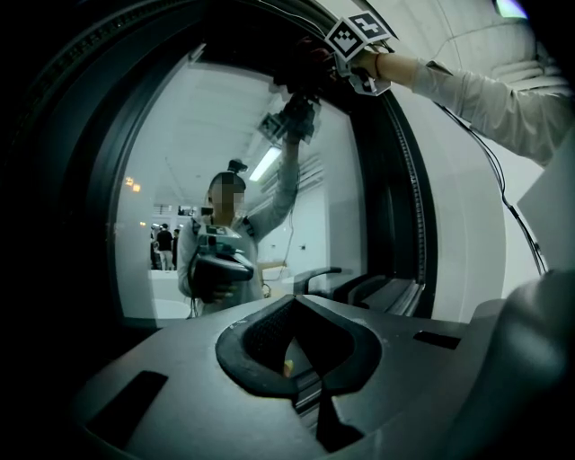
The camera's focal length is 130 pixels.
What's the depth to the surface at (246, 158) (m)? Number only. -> 2.17
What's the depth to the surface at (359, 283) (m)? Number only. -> 0.17
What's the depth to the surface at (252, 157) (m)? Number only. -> 2.16
